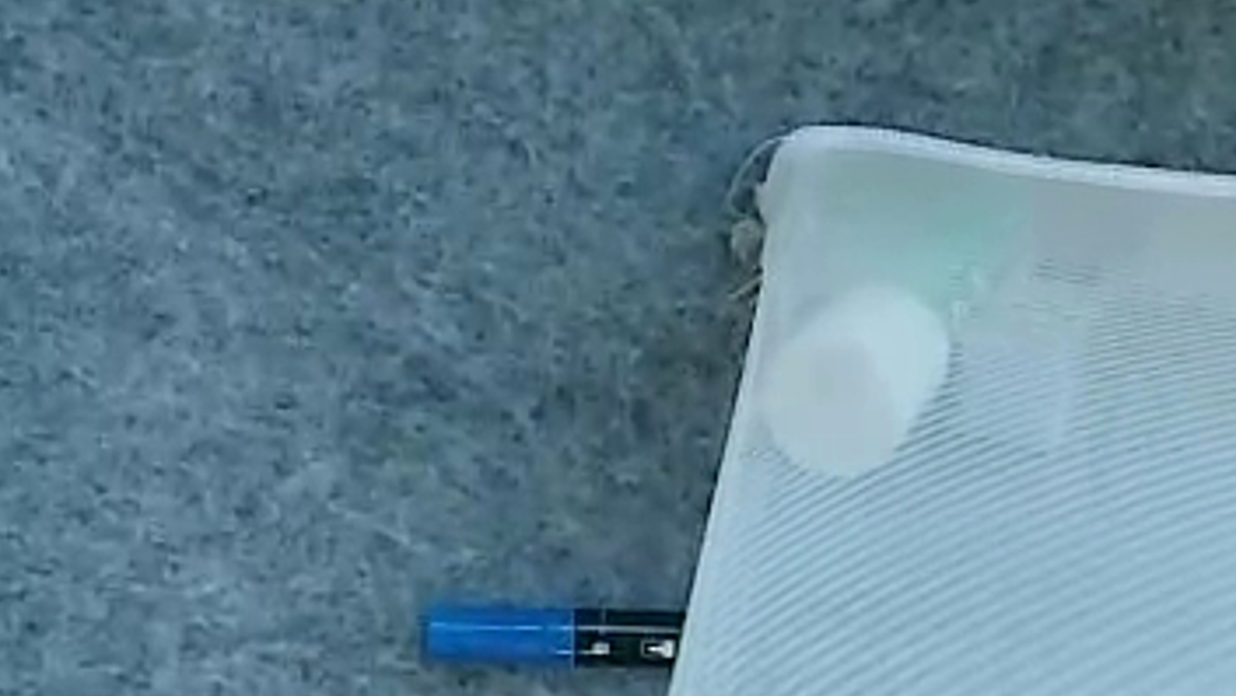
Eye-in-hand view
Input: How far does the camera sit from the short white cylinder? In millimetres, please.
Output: 254 millimetres
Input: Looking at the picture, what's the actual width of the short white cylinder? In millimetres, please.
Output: 25 millimetres
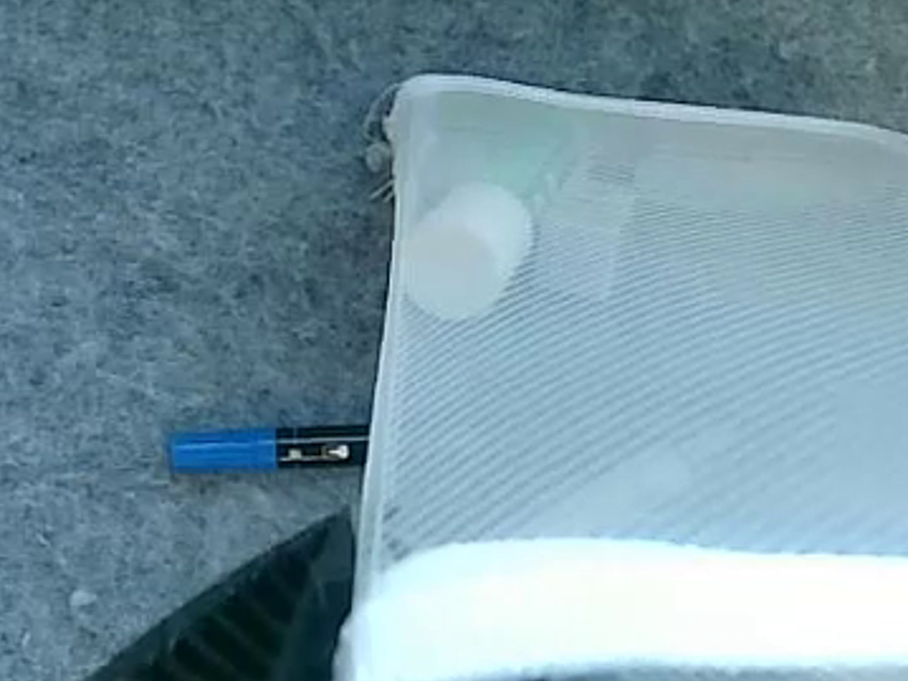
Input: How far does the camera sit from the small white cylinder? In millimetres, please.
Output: 260 millimetres
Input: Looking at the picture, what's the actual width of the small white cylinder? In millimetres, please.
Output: 25 millimetres
